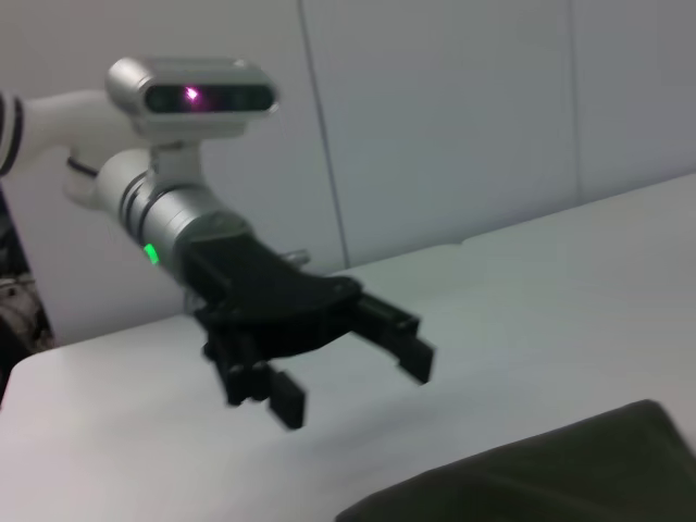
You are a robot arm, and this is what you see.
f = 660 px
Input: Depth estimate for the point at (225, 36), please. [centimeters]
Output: It's 80.1 centimetres away.
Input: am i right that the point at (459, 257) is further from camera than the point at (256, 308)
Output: Yes
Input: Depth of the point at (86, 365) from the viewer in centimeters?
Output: It's 76.1 centimetres away.
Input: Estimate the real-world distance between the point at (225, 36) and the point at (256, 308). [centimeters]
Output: It comes to 52.9 centimetres.
